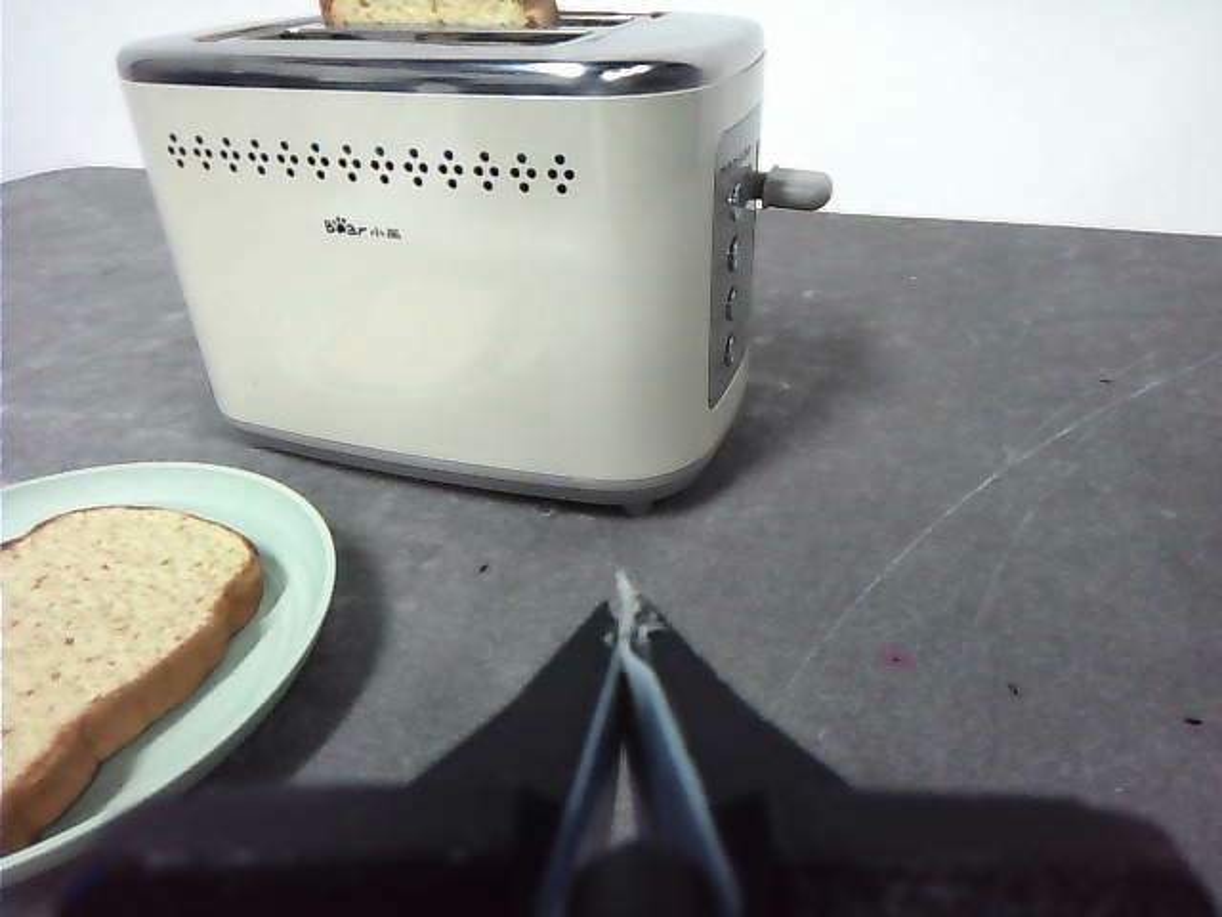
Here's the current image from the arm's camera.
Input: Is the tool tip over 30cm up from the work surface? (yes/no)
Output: No.
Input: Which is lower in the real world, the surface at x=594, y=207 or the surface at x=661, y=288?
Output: It's the surface at x=661, y=288.
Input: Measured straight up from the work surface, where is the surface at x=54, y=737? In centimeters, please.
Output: Its height is 2.6cm.
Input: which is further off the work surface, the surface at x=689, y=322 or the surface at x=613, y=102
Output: It's the surface at x=613, y=102.
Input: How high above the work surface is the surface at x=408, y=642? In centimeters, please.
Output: It's 0.0cm up.
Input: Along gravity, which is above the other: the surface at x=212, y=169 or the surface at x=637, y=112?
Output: The surface at x=637, y=112 is higher.
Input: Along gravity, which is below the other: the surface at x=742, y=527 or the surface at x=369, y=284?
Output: The surface at x=742, y=527 is lower.
